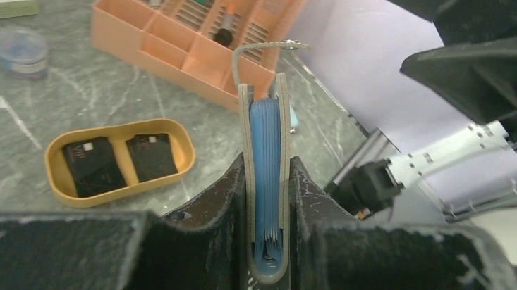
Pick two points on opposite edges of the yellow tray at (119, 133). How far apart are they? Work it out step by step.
Real size ~ 10.8 cm
Edge pixels: (112, 126), (129, 195)
Apparent size = sqrt((129 - 112)**2 + (195 - 126)**2) = 71 px
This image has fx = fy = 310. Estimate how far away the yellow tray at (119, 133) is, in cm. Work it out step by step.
Distance from the camera = focal length * real size / apparent size = 310 * 10.8 / 71 = 47.2 cm
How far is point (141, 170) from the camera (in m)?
0.47
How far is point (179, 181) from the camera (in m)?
0.50
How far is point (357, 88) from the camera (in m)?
0.84
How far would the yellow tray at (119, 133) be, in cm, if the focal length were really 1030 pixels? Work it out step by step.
Distance from the camera = focal length * real size / apparent size = 1030 * 10.8 / 71 = 156.7 cm
